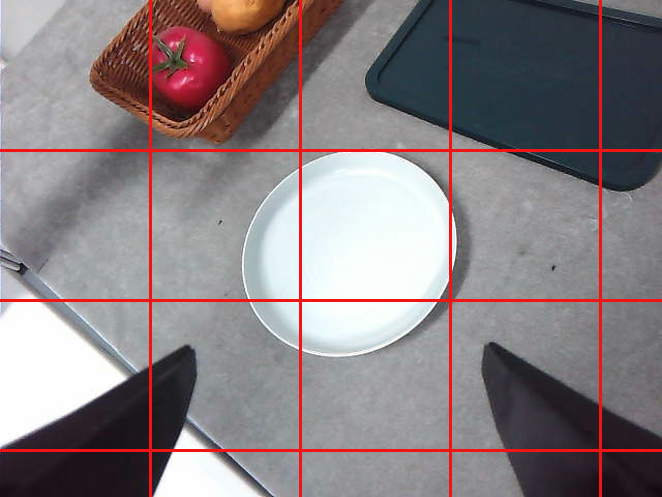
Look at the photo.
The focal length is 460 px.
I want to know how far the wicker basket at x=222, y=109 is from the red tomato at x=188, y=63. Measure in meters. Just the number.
0.061

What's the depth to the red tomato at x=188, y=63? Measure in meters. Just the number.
0.454

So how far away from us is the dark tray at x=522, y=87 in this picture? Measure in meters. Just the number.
0.415

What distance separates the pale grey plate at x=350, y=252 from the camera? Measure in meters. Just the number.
0.404

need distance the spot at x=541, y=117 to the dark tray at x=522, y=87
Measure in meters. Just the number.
0.037

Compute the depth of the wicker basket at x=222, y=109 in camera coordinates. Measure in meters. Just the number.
0.441

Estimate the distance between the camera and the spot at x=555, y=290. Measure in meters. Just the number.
0.347

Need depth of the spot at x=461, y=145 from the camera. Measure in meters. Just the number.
0.416

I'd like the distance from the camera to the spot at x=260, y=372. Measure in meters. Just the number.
0.390

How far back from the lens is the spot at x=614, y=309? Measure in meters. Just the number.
0.330

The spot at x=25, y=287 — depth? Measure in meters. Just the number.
0.504

